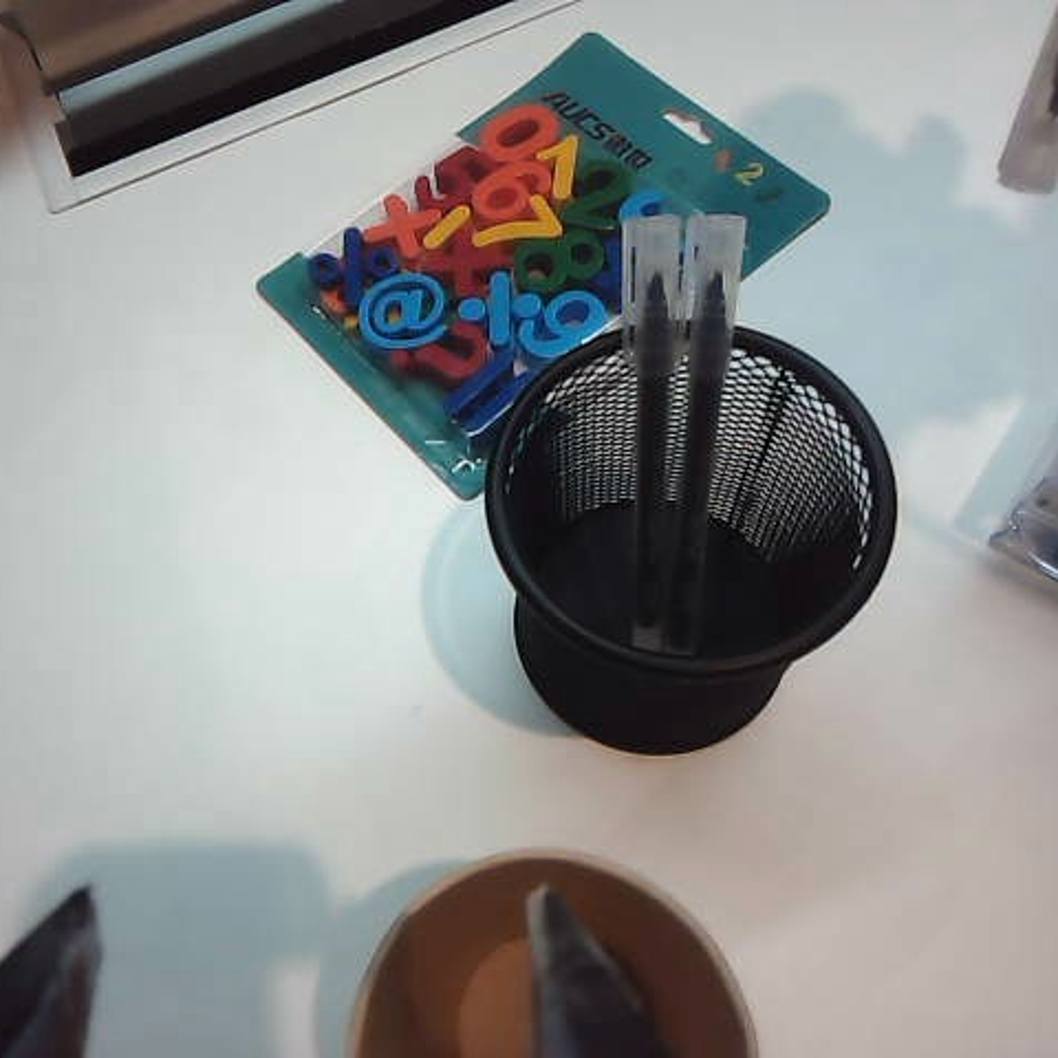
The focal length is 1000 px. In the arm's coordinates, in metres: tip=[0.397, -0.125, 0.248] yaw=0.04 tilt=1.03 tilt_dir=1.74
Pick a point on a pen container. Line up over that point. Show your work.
Pen container: pixel (649, 702)
Spot straight below the gripper: (520, 1039)
Error right in the image: about 0.040 m
Error up in the image: about 0.080 m
Image right, in the arm's axes = (cos(yaw), sin(yaw)) = (cos(0.04), sin(0.04)) = (0.999, 0.040)
Image up, in the arm's axes = (-sin(yaw), cos(yaw)) = (-0.040, 0.999)
Move = error right * image right + error up * image up = 0.040 * (0.999, 0.040) + 0.080 * (-0.040, 0.999) = (0.037, 0.082) m
Target = tip + move = (0.397, -0.125) + (0.037, 0.082) = (0.434, -0.043) m
Length of the move = sqrt(0.037^2 + 0.082^2) = 0.090 m
Lined up before moving (within 0.02 m)? 0.090 >= 0.02, so no
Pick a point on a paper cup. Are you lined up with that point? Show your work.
Paper cup: pixel (444, 1003)
Spot straight below the gripper: (520, 1039)
Error right in the image: about -0.017 m
Error up in the image: about 0.006 m
Image right, in the arm's axes = (cos(yaw), sin(yaw)) = (cos(0.04), sin(0.04)) = (0.999, 0.040)
Image up, in the arm's axes = (-sin(yaw), cos(yaw)) = (-0.040, 0.999)
Move = error right * image right + error up * image up = -0.017 * (0.999, 0.040) + 0.006 * (-0.040, 0.999) = (-0.017, 0.005) m
Target = tip + move = (0.397, -0.125) + (-0.017, 0.005) = (0.380, -0.120) m
Length of the move = sqrt((-0.017)^2 + 0.005^2) = 0.018 m
Lined up (within 0.02 m)? 0.018 < 0.02, so yes
